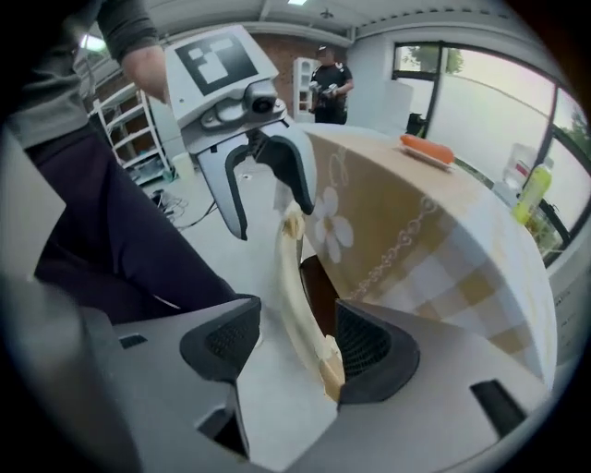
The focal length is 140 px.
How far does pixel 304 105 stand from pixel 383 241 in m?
3.387

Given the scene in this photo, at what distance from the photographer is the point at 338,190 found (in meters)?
0.250

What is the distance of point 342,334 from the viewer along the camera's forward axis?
0.077 meters

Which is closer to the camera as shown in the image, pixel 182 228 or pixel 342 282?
pixel 342 282

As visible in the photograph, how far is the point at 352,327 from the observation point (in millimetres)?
68

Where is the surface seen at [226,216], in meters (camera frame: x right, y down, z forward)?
(-0.065, -0.016, 0.123)

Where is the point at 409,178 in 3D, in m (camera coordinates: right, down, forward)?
(0.139, -0.068, 0.137)

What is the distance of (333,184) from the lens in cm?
25.8

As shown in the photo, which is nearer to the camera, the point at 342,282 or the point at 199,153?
the point at 199,153

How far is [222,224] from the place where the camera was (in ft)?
3.882

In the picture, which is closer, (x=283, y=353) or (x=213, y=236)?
(x=283, y=353)

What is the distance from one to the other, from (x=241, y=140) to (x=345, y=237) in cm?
24.0

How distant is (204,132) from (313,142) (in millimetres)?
248

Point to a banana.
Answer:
(297,287)

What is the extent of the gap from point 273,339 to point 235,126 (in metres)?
0.825

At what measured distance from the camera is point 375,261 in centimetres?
20.6

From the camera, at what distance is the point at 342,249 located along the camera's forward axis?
29.8cm

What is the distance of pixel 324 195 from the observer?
0.992 feet
